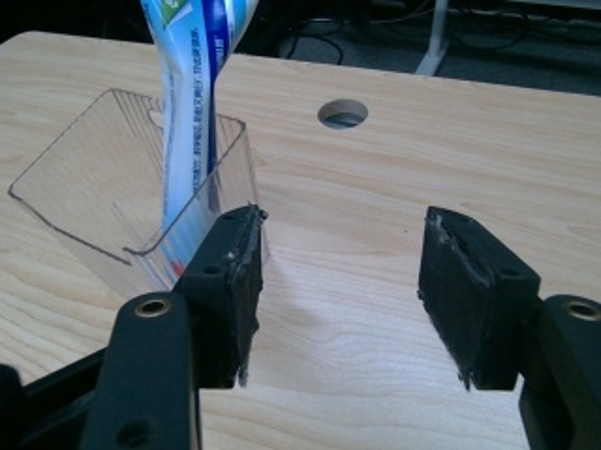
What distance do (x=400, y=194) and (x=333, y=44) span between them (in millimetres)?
1634

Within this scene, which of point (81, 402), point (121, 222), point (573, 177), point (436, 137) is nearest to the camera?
point (81, 402)

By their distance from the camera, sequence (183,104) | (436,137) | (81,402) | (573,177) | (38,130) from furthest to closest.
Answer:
(38,130) > (436,137) > (573,177) > (183,104) > (81,402)

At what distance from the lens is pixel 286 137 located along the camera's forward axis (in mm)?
392

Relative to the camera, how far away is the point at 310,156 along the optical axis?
371mm

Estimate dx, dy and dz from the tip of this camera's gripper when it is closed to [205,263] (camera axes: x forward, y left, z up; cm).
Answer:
(-3.5, 2.9, -0.1)

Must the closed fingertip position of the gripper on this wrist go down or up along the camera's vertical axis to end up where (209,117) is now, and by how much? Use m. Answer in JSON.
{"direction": "up", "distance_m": 0.056}

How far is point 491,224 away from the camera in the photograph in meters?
0.30

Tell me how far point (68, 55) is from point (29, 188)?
425mm

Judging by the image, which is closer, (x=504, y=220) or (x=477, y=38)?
(x=504, y=220)

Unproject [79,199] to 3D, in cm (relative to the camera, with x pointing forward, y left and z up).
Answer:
(26.2, 14.0, 1.6)

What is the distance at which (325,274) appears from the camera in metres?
0.29

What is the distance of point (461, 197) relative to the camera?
1.050 feet

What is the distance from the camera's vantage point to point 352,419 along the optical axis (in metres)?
0.23

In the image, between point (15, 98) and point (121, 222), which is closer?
point (121, 222)

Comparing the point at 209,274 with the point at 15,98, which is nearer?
the point at 209,274

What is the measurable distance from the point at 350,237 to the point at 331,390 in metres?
0.11

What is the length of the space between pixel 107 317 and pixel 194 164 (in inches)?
6.18

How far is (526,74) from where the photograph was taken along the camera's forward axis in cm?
148.5

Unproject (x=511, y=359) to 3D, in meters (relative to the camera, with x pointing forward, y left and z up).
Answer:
(0.075, -0.039, -0.025)

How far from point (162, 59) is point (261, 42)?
1.62 m

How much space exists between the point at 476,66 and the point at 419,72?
0.763 ft

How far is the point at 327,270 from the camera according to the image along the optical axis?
29.2 cm

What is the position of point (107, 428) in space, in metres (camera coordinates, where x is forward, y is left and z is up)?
(0.047, 0.022, -0.023)

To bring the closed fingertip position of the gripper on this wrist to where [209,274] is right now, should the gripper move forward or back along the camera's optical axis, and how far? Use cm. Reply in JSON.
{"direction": "back", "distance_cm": 3.8}

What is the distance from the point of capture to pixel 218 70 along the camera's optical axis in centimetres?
18.4

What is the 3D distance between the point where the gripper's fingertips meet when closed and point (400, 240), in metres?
0.20
